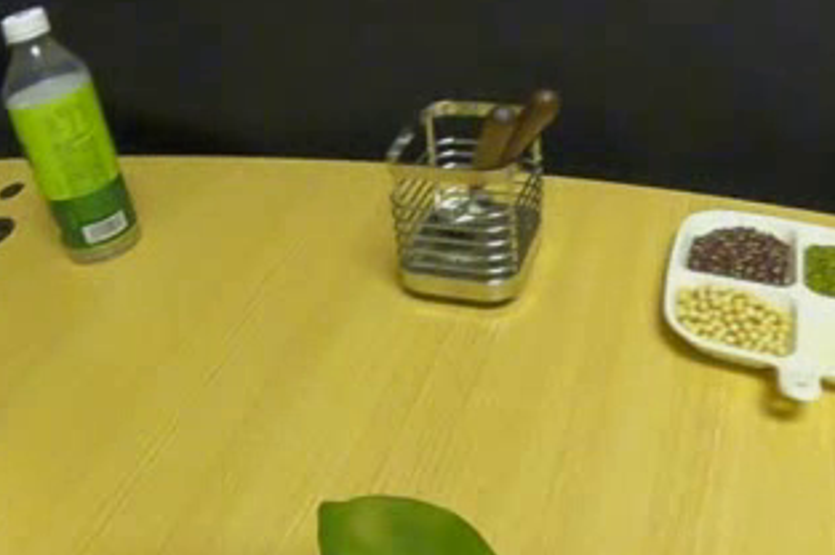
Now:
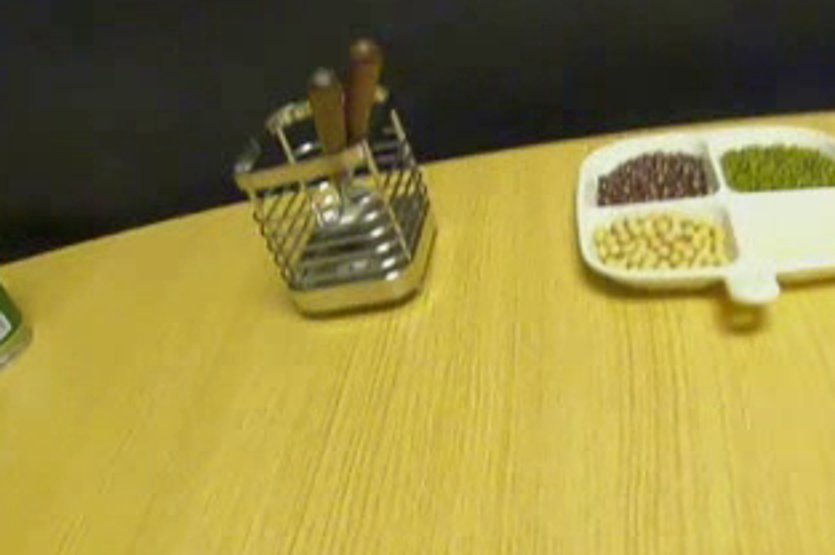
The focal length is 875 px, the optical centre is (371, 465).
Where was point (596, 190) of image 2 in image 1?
[689, 250]
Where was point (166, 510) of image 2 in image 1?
[250, 444]
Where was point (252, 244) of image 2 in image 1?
[373, 213]
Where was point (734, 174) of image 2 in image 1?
[812, 271]
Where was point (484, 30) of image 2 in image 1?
[638, 71]
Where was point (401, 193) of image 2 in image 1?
[519, 204]
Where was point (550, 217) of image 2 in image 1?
[643, 264]
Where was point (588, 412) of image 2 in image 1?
[634, 449]
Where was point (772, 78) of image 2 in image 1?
out of view
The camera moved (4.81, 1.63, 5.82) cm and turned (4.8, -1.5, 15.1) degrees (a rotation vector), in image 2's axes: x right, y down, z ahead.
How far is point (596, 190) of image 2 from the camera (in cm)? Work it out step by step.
Match in image 1: (689, 250)
Lens distortion: too large to triangulate
Estimated depth ≈ 46.8 cm
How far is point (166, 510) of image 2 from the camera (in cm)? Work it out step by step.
Match in image 1: (250, 444)
Lens distortion: small
Without the rotation = (250, 444) rotated by (-4.8, 1.5, -15.1) degrees = (281, 546)
Parallax in x = 281 - 166 = 115 px
Pixels from centre = 281 - 371 = -90 px
Depth = (focal length · move right - pixels from centre · move ahead) / parallax = (875 · 4.81 - (-90) · 5.82) / 115 = (4208.75 - (-523.8)) / 115 = 4732.55 / 115 = 41.2 cm
